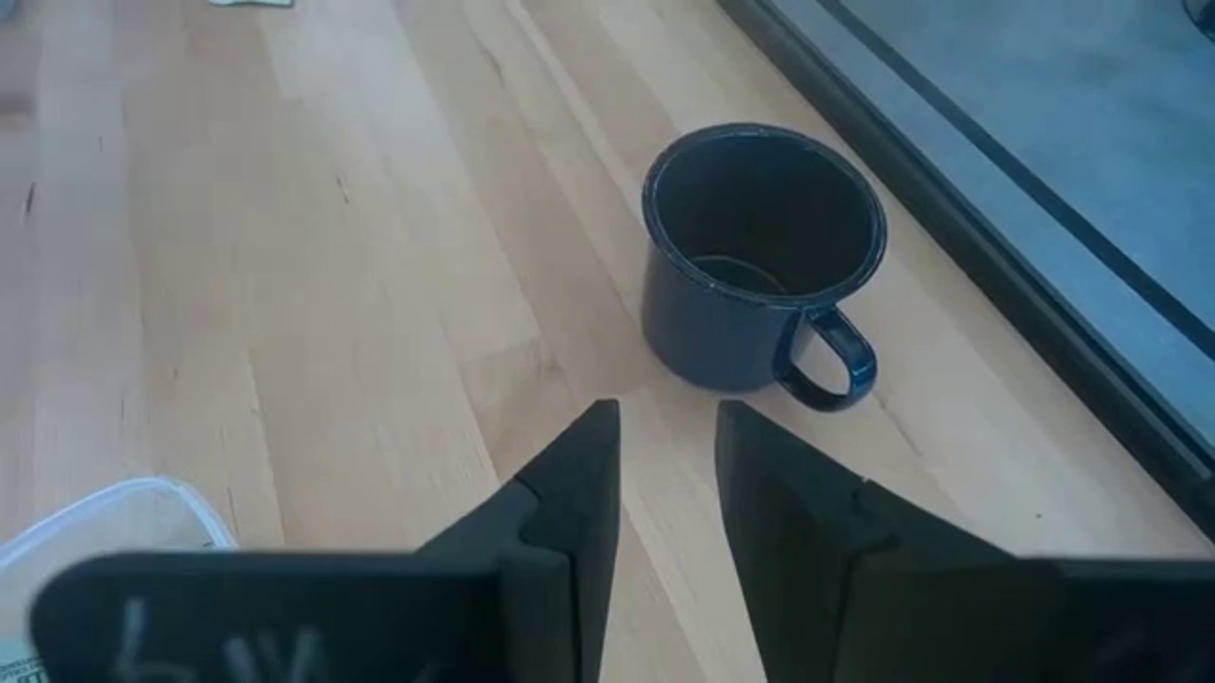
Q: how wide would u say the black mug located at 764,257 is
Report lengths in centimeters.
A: Approx. 9.1 centimeters
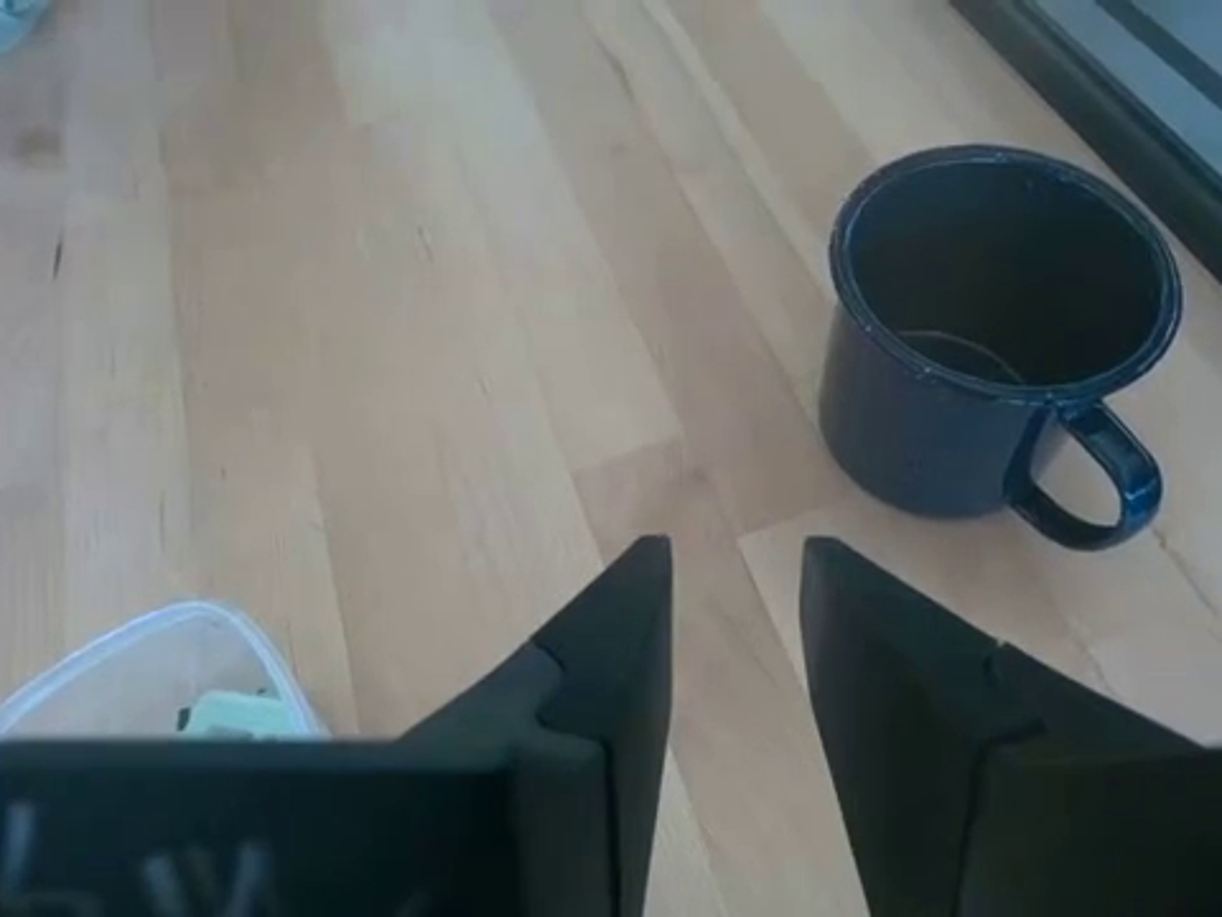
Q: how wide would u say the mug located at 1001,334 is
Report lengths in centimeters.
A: Approx. 9.4 centimeters
